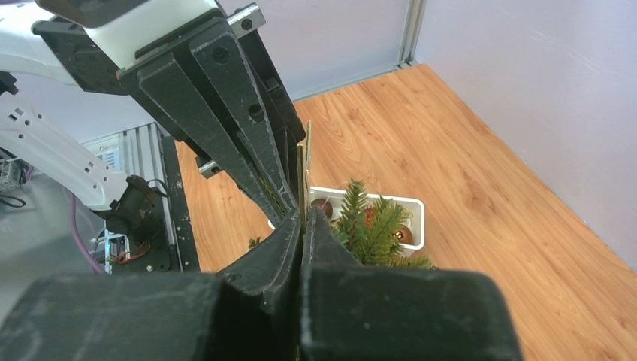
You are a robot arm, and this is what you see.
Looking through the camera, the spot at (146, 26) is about 14.8 cm away.
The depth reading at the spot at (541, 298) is 53.7 cm.
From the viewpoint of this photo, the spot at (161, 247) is 61.2 cm away.
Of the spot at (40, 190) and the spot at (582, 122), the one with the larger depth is the spot at (40, 190).
